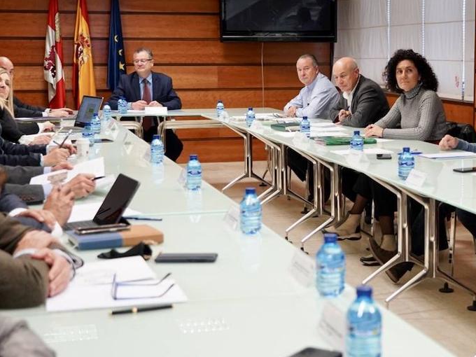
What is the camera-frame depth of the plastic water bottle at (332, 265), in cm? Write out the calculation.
Edges: (331, 232), (329, 297)
Actual size across the line of sight ≈ 16.6 cm
Size in pixels = √((331 − 329)² + (297 − 232)²) = 65 px
Focal length ≈ 830 px
Distance = focal length × actual size ÷ size in pixels = 830 × 16.6 ÷ 65 = 212.0 cm
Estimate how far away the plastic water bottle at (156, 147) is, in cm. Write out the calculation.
Edges: (157, 134), (157, 164)
Actual size across the line of sight ≈ 17.4 cm
Size in pixels = 164 − 134 = 30 px
Distance = focal length × actual size ÷ size in pixels = 830 × 17.4 ÷ 30 = 481.4 cm
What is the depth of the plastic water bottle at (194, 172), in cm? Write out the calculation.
Edges: (193, 154), (193, 190)
Actual size across the line of sight ≈ 16.6 cm
Size in pixels = 190 − 154 = 36 px
Distance = focal length × actual size ÷ size in pixels = 830 × 16.6 ÷ 36 = 382.7 cm
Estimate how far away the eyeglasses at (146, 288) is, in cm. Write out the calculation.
Edges: (111, 288), (174, 284)
Actual size across the line of sight ≈ 16.1 cm
Size in pixels = √((174 − 111)² + (288 − 284)²) = 63 px
Distance = focal length × actual size ÷ size in pixels = 830 × 16.1 ÷ 63 = 212.1 cm
